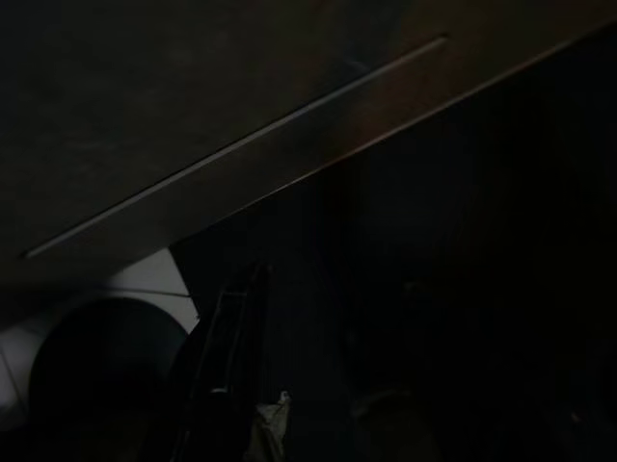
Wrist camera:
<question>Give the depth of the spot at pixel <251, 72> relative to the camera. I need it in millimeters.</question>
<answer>278 millimeters</answer>
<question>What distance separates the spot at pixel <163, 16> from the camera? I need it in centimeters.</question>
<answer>19.4 centimeters</answer>
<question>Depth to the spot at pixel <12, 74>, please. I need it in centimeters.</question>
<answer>18.6 centimeters</answer>
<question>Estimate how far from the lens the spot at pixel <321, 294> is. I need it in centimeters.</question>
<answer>68.5 centimeters</answer>
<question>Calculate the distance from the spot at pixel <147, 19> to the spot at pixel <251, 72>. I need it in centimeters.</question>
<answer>9.5 centimeters</answer>
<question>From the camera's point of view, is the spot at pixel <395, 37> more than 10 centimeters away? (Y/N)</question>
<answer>Y</answer>
